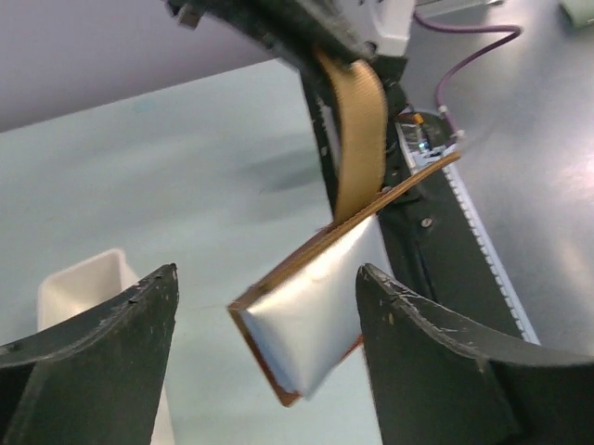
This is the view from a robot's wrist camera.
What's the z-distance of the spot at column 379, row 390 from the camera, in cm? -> roughly 11.9 cm
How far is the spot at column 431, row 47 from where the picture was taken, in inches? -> roughly 23.8 in
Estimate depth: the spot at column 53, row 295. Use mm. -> roughly 406 mm
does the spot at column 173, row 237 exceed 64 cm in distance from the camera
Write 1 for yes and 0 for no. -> 0
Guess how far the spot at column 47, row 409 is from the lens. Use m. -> roughly 0.059 m
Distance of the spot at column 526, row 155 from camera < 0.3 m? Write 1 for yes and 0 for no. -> 0
